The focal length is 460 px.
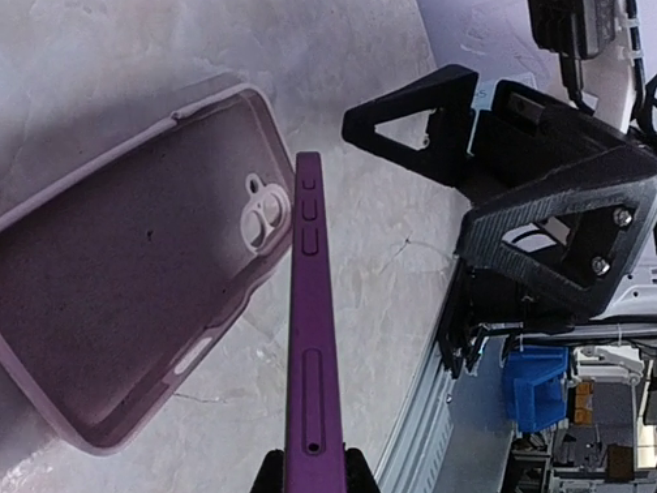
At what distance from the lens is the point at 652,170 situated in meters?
0.131

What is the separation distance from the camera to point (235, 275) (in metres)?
0.185

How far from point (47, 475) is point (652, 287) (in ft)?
1.579

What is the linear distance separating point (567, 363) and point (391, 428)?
0.528 metres

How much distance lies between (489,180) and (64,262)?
20.5 cm

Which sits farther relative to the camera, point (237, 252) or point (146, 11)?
point (237, 252)

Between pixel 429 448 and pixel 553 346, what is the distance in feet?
1.471

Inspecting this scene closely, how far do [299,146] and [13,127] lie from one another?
0.153m

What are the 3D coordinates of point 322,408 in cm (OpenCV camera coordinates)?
(-0.1, 2.3, 6.3)

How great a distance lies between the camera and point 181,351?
15.5 centimetres

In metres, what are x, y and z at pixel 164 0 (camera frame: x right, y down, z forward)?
(-0.065, -0.099, 0.159)

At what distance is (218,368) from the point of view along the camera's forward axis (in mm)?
178

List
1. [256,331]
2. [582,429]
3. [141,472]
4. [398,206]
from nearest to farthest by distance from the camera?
1. [141,472]
2. [256,331]
3. [398,206]
4. [582,429]

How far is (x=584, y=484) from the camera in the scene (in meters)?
2.805

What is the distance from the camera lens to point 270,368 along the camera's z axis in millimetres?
207

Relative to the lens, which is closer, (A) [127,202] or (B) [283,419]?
(A) [127,202]

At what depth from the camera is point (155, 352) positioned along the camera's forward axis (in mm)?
145

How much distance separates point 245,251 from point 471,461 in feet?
1.620

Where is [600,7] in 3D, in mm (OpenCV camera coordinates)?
(110, -94, 145)

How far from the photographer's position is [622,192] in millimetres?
133

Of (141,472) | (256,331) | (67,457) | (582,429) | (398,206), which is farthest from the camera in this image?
(582,429)

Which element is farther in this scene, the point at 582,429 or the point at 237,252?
the point at 582,429

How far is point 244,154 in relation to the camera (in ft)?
0.645
